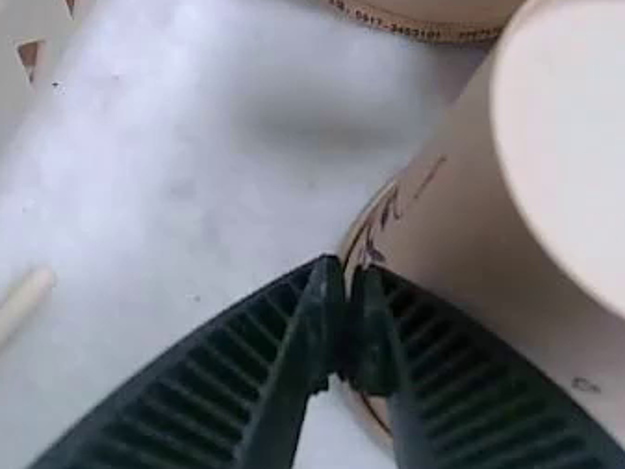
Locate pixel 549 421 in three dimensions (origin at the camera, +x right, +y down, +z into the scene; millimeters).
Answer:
(26, 20, 90)

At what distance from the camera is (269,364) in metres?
0.11

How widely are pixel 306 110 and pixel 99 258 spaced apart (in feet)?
0.18

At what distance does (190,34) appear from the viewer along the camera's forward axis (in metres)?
0.20

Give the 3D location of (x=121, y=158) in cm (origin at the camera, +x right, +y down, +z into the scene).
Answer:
(-4.1, -1.6, 18.4)

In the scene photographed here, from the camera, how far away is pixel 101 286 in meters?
0.17

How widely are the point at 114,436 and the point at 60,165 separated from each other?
10.0cm

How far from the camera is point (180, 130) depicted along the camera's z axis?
18.7 cm

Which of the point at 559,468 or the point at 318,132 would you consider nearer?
the point at 559,468

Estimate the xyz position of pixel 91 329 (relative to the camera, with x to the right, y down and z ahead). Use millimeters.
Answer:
(-43, 18, 172)

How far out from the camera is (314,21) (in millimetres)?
198

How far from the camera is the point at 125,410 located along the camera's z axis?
0.319ft

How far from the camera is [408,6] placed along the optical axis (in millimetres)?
179

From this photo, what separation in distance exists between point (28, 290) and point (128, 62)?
5.5 centimetres

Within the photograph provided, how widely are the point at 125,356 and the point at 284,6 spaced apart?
88mm

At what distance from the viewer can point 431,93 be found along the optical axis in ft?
0.63

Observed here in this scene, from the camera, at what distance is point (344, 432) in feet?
0.55

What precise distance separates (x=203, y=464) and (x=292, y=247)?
9.0 centimetres

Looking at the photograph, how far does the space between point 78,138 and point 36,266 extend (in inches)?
1.14

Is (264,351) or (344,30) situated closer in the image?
(264,351)
